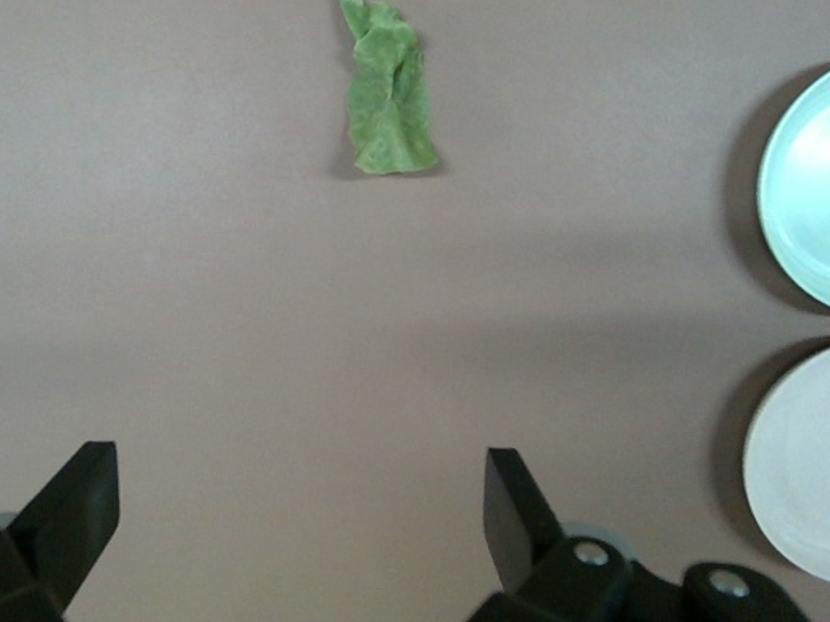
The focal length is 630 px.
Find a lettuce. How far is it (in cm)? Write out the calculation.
Pixel: (389, 89)
Opposite edges: (350, 82), (422, 72)
Size in pixels = √((422 - 350)² + (82 - 72)²) = 73 px
Real size ≈ 5.5 cm
Depth = focal length × real size / size in pixels = 630 × 5.5 / 73 = 47.5 cm
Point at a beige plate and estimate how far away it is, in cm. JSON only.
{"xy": [805, 468], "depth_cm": 49.2}
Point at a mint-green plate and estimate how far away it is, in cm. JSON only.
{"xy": [811, 186], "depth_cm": 47.4}
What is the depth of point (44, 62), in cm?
49.3
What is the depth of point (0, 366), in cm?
51.5
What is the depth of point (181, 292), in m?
0.505
